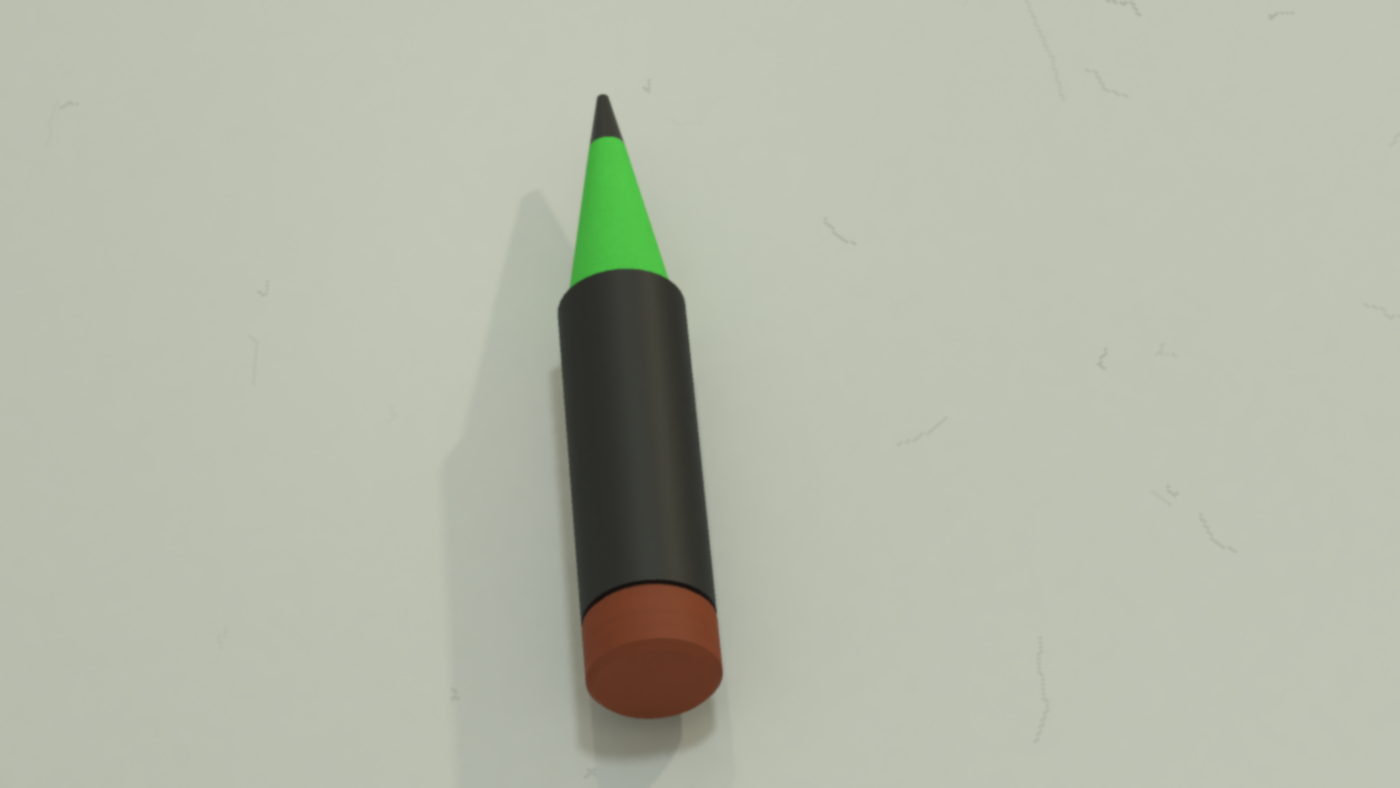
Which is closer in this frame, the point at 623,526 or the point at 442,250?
the point at 623,526

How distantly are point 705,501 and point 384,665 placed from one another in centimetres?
4.7

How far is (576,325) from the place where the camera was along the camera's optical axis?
1.784 feet

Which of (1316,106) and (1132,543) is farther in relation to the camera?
(1316,106)

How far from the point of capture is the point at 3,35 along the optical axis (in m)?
0.602

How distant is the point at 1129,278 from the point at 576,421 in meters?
0.084

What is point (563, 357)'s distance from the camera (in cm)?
54.5

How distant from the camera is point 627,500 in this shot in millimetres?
522

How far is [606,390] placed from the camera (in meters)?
0.534

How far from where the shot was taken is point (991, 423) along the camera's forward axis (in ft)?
1.803

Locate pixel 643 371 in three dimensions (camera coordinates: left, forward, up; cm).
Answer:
(0.7, 53.5, 0.3)

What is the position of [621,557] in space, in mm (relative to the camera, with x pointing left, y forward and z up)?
(10, 517, -21)

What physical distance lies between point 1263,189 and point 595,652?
127 mm

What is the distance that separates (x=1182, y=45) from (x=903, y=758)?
0.130 m

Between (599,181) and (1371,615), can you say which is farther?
(599,181)

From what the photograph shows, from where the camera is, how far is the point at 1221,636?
0.527 meters

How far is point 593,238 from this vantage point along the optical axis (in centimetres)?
55.4
